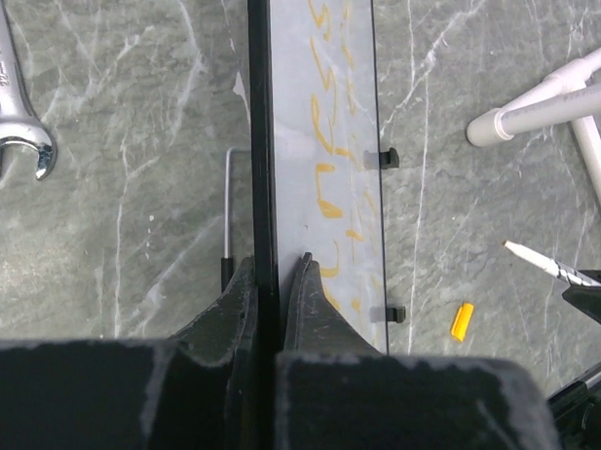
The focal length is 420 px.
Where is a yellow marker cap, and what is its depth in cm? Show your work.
Position in the image: (467, 309)
Edge pixels: (455, 338), (468, 302)
Size in pixels = sqrt((468 - 455)^2 + (338 - 302)^2) = 38 px
Actual size ≈ 4.2 cm
Distance from the camera = focal length * actual size / size in pixels = 420 * 4.2 / 38 = 46.4 cm
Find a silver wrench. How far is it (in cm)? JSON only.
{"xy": [17, 128], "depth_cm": 28.9}
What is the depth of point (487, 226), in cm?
49.3
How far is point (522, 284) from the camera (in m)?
0.514
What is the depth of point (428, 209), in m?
0.455
